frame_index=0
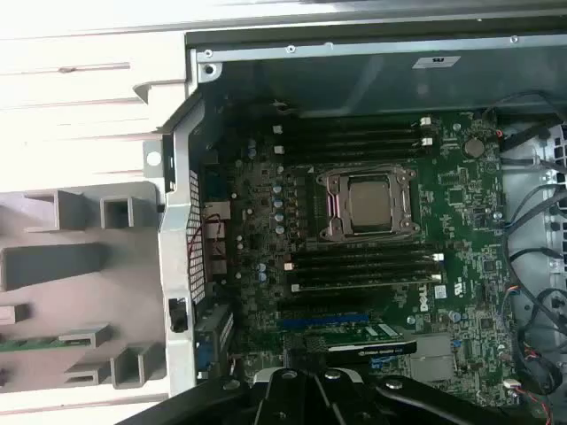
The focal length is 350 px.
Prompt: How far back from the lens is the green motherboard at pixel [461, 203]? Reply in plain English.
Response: About 361 mm.

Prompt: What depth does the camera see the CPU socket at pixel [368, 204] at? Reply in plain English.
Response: Looks like 352 mm.

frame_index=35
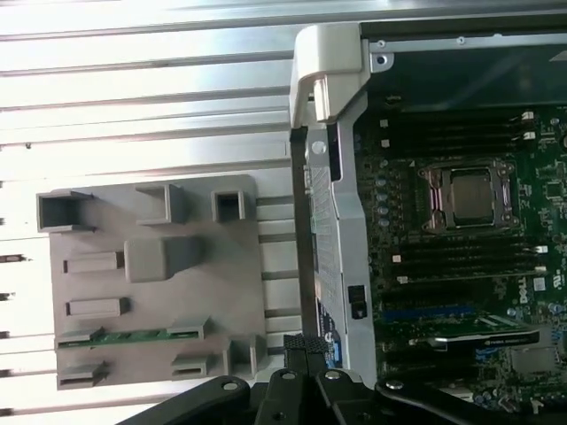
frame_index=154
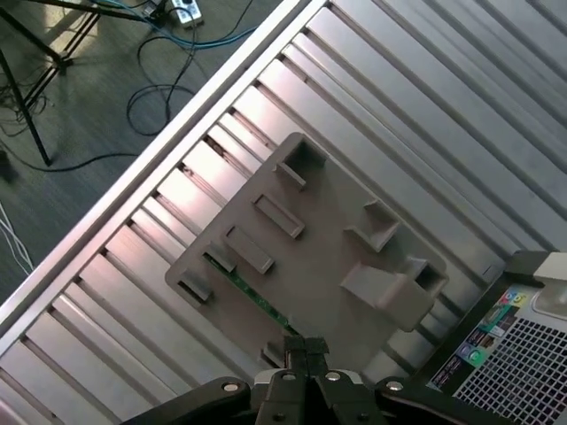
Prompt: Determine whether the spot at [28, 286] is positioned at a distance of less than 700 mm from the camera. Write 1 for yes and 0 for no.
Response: 1

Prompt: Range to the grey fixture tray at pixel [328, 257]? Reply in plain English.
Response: Roughly 361 mm from the viewpoint.

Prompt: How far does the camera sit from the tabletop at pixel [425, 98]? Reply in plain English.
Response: It's 378 mm away.

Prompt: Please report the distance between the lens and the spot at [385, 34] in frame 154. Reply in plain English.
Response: About 379 mm.

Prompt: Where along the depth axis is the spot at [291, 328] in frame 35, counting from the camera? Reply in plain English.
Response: Roughly 370 mm.

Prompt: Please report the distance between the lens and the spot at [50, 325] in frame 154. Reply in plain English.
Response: Roughly 357 mm from the viewpoint.

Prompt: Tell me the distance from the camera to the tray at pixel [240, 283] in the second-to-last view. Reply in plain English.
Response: The depth is 365 mm.

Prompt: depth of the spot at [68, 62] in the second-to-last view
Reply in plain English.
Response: Looks like 376 mm.

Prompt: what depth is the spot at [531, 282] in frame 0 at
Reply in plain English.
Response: 365 mm or so.

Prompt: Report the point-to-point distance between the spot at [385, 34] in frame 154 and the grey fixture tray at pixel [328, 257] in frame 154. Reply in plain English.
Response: Estimated: 249 mm.

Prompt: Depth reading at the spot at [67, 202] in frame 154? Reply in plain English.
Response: Roughly 1172 mm from the viewpoint.

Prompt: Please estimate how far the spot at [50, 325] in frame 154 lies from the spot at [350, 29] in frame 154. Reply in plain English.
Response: Roughly 444 mm in a straight line.

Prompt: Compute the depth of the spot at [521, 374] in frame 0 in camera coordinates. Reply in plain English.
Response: Around 356 mm.

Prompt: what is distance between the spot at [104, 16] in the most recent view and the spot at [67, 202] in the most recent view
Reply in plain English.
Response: Roughly 651 mm in a straight line.

